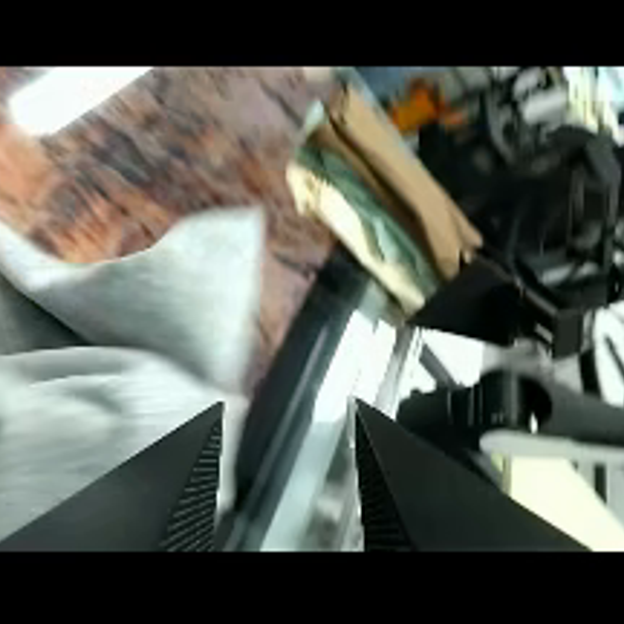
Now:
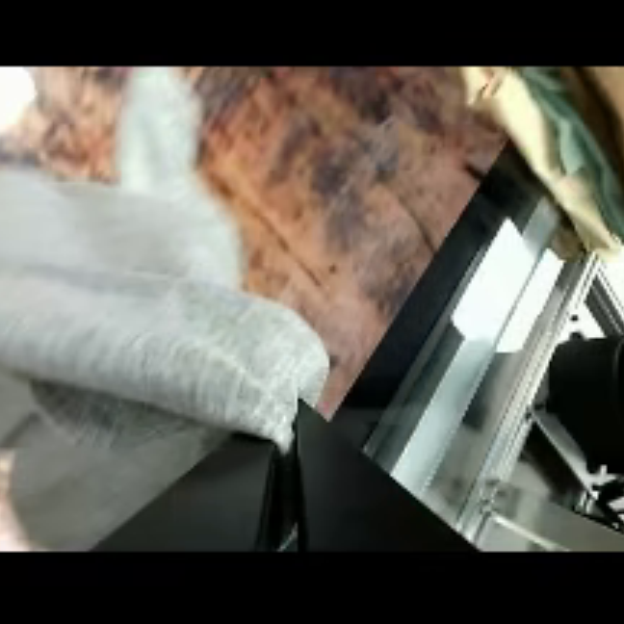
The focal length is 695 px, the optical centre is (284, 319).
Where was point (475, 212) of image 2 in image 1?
[315, 299]
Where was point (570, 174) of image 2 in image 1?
[390, 263]
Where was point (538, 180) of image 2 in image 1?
[365, 269]
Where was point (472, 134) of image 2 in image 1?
[306, 233]
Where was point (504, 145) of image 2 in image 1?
[333, 244]
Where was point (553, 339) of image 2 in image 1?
[396, 400]
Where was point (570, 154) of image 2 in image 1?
[387, 247]
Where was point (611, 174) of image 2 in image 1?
[421, 259]
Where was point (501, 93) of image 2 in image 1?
[325, 199]
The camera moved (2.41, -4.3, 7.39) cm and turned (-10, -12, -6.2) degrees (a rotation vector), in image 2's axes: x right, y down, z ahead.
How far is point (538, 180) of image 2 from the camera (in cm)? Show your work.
Same point in image 1: (365, 269)
Lens distortion: small
With the camera's turn undone = (365, 269) rotated by (10, 12, 6.2) degrees = (536, 157)
Disparity in y = 157 - 180 = -23 px
Pixels from centre = 157 - 319 = -162 px
Depth = (focal length * move down - pixels from centre * move ahead) / disparity = (695 * (-4.3) - (-162) * 7.39) / (-23) = (-2988.5 - (-1197.18)) / (-23) = -1791.32 / (-23) = 77.9 cm
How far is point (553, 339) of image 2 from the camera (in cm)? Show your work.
Same point in image 1: (396, 400)
Lens distortion: small
With the camera's turn undone = (396, 400) rotated by (10, 12, 6.2) degrees = (548, 300)
Disparity in y = 300 - 339 = -39 px
Pixels from centre = 300 - 319 = -19 px
Depth = (focal length * move down - pixels from centre * move ahead) / disparity = (695 * (-4.3) - (-19) * 7.39) / (-39) = (-2988.5 - (-140.41)) / (-39) = -2848.09 / (-39) = 73.0 cm
